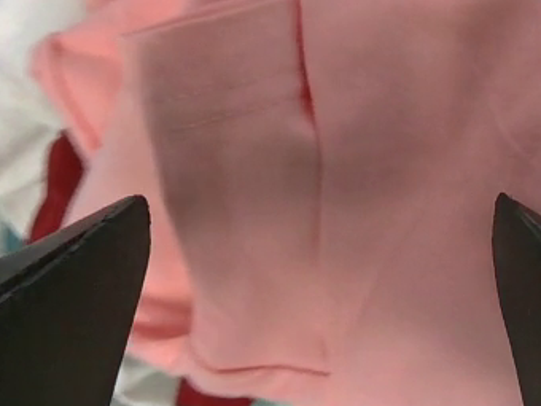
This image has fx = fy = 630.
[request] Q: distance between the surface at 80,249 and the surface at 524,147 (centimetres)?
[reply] Around 10.9 cm, point to point.
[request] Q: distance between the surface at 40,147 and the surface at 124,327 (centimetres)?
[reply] Around 15.6 cm, point to point.
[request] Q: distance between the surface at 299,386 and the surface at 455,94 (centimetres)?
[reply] Around 9.7 cm, point to point.
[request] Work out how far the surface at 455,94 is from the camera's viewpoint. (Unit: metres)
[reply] Estimated at 0.159 m.
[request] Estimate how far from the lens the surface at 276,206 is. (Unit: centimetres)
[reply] Looks like 17.5 cm.
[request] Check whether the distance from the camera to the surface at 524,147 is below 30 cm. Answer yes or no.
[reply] Yes.
